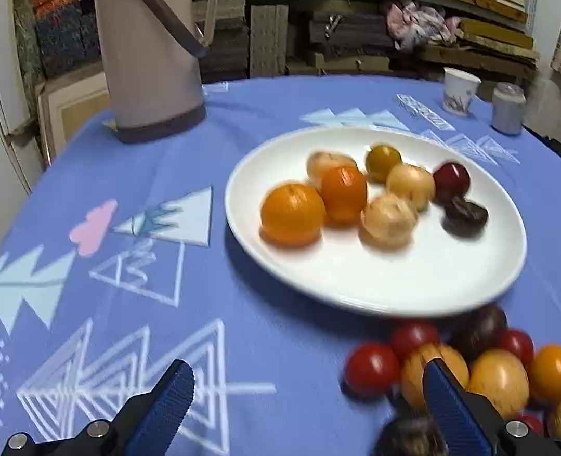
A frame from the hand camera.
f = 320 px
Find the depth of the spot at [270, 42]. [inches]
approximately 50.5 inches
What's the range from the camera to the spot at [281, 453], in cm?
approximately 13.5 centimeters
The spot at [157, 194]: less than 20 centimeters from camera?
no
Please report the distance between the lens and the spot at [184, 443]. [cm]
approximately 14.0 centimeters
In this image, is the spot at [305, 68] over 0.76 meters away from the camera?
yes
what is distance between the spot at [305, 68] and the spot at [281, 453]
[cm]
approximately 151.7 centimeters
